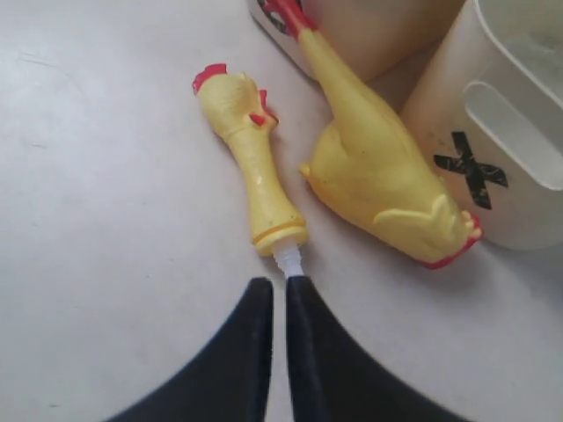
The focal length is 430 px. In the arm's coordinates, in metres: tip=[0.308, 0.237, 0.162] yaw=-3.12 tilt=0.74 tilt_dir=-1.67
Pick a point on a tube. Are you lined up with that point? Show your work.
Tube: at (288, 262)
Spot straight below the gripper: (247, 342)
Offset right in the image ≈ 0.024 m
Offset up in the image ≈ 0.048 m
Image right, in the arm's axes = (cos(yaw), sin(yaw)) = (cos(-3.12), sin(-3.12)) = (-1.000, -0.022)
Image up, in the arm's axes = (-sin(yaw), cos(yaw)) = (0.022, -1.000)
Move = offset right * image right + offset up * image up = 0.024 * (-1.000, -0.022) + 0.048 * (0.022, -1.000) = (-0.023, -0.049) m
Target = tip + move = (0.308, 0.237) + (-0.023, -0.049) = (0.285, 0.188) m
Distance to move = sqrt((-0.023)^2 + (-0.049)^2) = 0.054 m
Lined up (within 0.02 m)? 0.054 >= 0.02, so no
